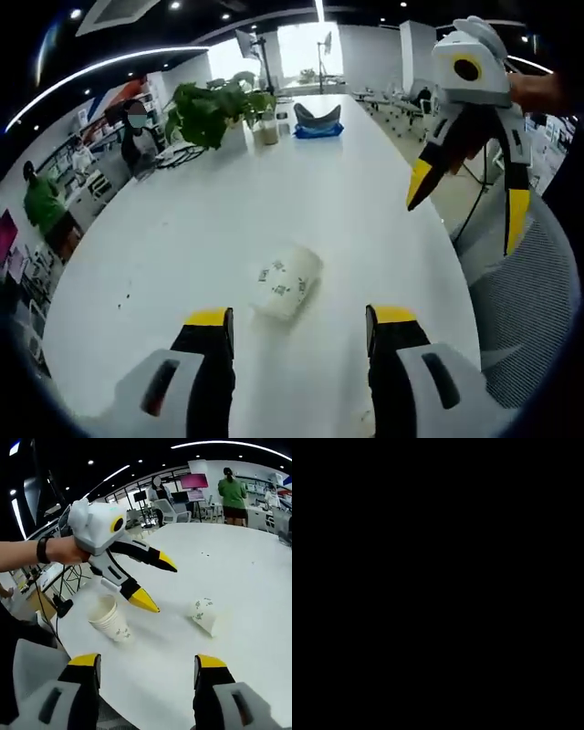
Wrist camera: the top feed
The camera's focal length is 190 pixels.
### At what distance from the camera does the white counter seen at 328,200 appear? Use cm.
Roughly 37.8 cm

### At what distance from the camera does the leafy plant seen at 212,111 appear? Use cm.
Roughly 45.7 cm

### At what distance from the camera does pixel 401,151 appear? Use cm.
Roughly 220.8 cm

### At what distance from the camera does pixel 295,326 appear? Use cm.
Roughly 21.3 cm

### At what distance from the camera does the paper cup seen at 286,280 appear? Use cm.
Roughly 20.2 cm

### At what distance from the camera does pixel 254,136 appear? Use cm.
Roughly 66.3 cm

